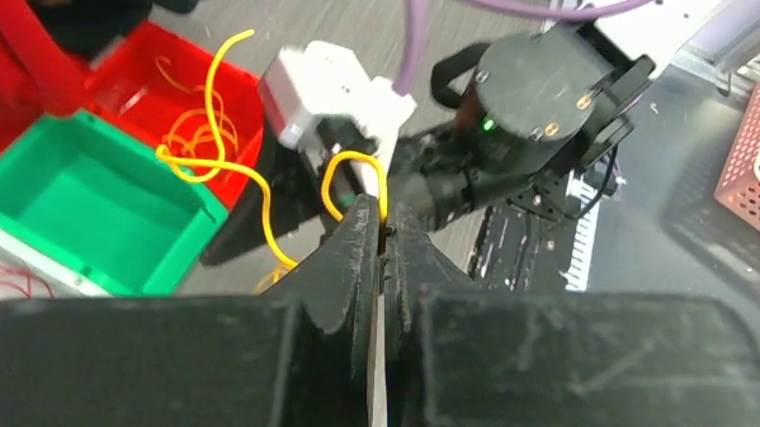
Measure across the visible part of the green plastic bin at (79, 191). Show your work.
Actual size: about 12.0 cm
Edge pixels: (58, 261), (132, 139)
Size in pixels = sqrt((132 - 58)^2 + (261 - 139)^2) = 143 px
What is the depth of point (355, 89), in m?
0.242
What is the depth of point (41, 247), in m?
0.437
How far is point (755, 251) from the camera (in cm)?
70.5
